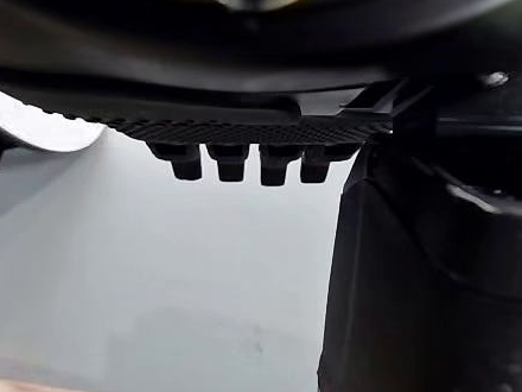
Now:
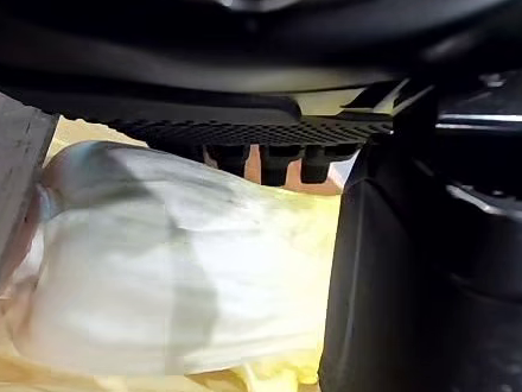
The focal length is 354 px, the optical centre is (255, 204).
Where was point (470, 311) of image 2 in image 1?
on the gripper
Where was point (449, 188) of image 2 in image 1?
on the gripper
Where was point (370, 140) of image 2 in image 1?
on the gripper
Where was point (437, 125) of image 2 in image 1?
on the gripper
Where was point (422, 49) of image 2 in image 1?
on the gripper
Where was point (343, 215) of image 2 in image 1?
on the gripper
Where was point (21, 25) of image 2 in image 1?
on the gripper
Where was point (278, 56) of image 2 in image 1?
on the gripper
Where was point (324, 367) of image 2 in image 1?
on the gripper
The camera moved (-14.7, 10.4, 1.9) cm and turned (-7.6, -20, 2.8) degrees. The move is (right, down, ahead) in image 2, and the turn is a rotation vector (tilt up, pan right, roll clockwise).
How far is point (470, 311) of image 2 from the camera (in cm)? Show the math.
Same point in image 1: it moves with the camera, so can't triangulate
Depth: about 4.3 cm
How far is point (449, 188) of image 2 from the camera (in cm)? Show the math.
Same point in image 1: it moves with the camera, so can't triangulate
Depth: about 4.4 cm
